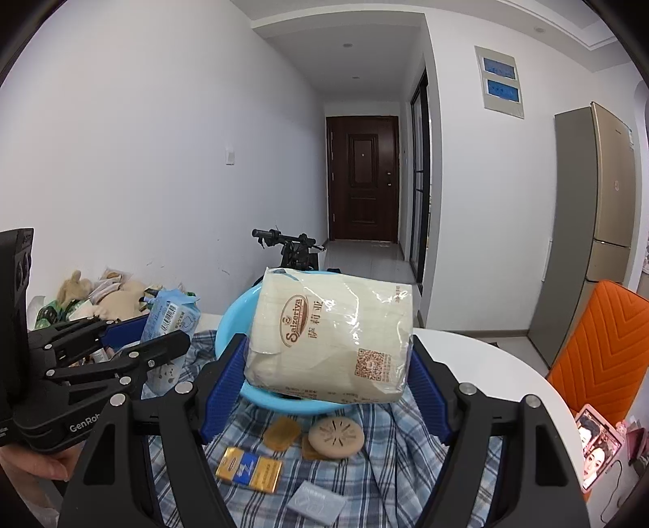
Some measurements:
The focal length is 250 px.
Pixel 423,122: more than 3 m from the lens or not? No
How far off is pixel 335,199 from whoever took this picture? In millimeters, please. 4144 mm
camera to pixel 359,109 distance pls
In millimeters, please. 3447 mm
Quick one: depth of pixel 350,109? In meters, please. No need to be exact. 3.49 m
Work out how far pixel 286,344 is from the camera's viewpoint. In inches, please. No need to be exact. 4 in
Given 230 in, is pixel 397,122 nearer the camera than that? Yes
